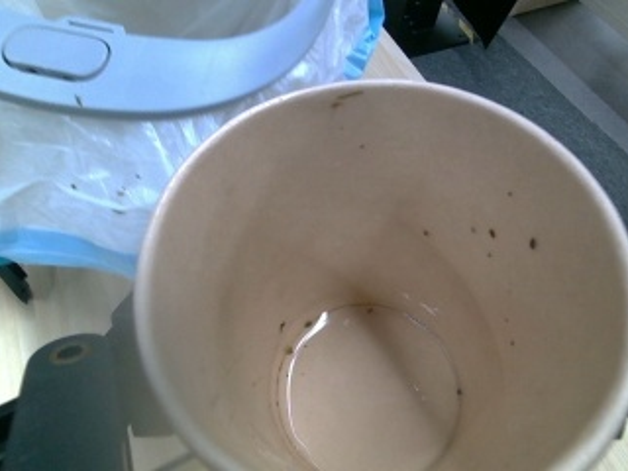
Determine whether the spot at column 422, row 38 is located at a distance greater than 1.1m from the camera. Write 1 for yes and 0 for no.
1
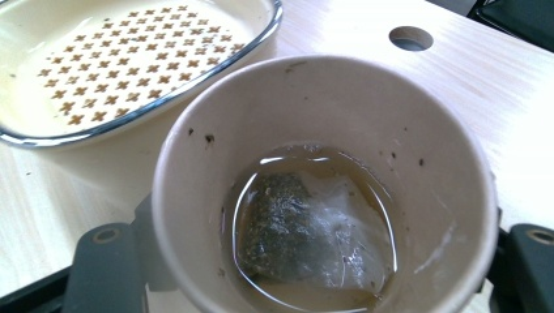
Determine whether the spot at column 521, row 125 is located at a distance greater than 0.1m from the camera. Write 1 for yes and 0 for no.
1
